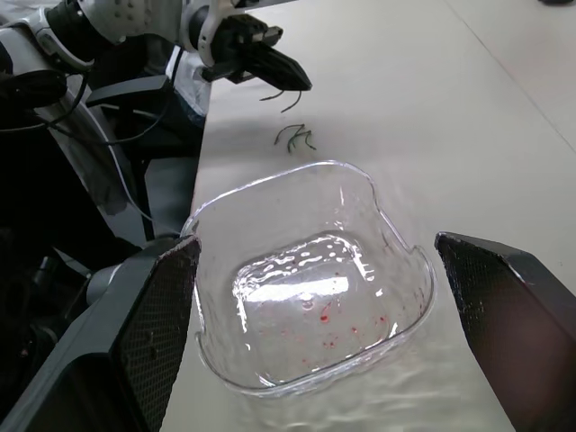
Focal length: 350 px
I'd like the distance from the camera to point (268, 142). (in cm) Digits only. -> 42.7
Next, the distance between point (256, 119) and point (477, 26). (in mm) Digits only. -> 348
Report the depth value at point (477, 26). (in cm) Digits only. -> 49.9
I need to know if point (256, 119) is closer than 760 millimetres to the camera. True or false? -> true
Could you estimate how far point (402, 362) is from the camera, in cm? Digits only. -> 24.5
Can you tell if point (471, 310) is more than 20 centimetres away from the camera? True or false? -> false
